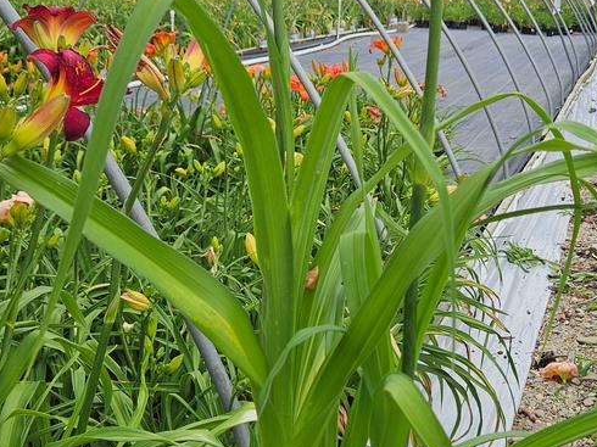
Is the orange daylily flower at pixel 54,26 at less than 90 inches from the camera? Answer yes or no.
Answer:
yes
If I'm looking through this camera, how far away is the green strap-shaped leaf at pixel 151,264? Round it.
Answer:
45 inches
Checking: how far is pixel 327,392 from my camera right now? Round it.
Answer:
45 inches
